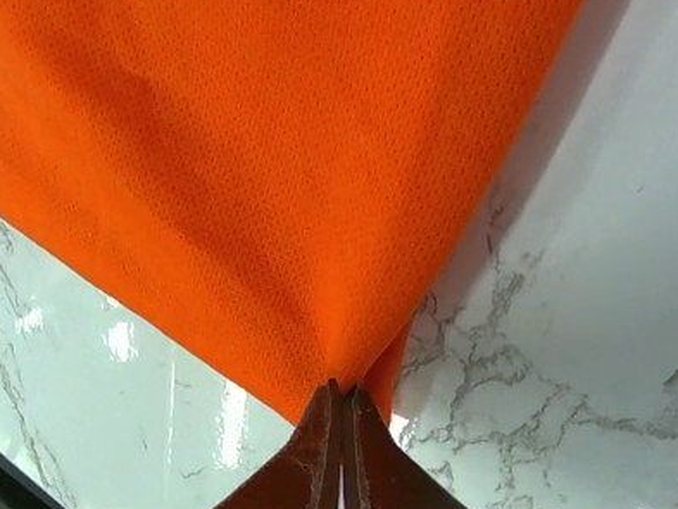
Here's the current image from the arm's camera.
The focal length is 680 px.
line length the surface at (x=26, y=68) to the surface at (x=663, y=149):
0.142 m
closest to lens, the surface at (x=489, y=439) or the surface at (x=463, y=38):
The surface at (x=463, y=38)
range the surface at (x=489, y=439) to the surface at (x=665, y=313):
0.049 m
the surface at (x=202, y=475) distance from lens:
0.216 m
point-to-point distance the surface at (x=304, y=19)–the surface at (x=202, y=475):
0.151 m
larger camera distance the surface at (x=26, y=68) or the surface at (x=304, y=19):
The surface at (x=26, y=68)
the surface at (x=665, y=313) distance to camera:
0.116 m
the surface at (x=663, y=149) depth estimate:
0.108 m
